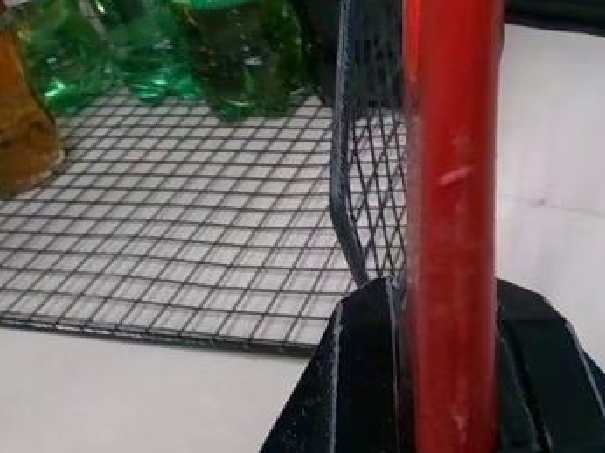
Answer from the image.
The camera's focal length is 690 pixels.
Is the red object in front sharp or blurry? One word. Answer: Blurry
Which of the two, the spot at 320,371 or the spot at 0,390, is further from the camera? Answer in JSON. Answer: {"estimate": "spot at 0,390"}
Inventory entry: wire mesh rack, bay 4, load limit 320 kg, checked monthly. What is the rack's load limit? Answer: The rack's load limit is 320 kg.
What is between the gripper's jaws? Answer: A long red object
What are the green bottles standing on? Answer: The green bottles are standing on a dark wire mesh rack.
